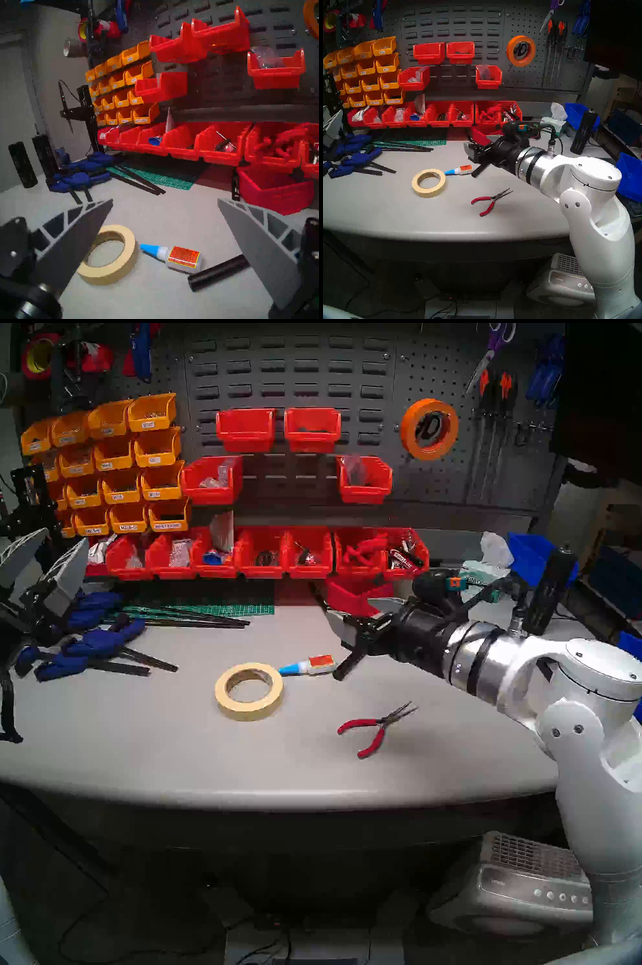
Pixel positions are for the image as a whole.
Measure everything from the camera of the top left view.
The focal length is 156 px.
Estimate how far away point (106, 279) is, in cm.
21.2
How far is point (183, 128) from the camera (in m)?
0.500
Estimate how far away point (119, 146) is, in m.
0.585
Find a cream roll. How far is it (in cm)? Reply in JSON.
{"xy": [104, 276], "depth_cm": 20.8}
